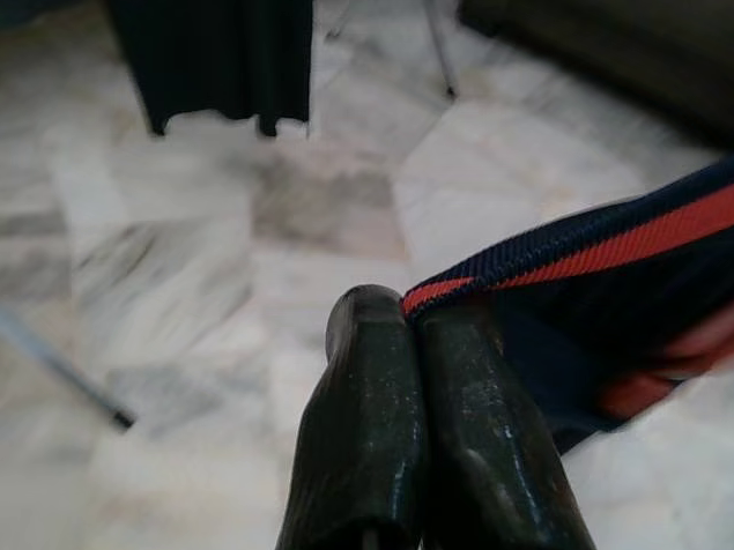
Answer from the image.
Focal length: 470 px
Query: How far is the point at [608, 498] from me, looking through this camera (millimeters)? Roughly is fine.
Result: Approximately 752 millimetres.
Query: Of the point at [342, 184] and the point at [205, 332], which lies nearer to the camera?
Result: The closer one is the point at [205, 332].
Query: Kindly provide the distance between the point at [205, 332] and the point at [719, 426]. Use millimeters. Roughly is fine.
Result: Roughly 935 millimetres in a straight line.
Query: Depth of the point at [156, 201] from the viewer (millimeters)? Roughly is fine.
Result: Maybe 967 millimetres.
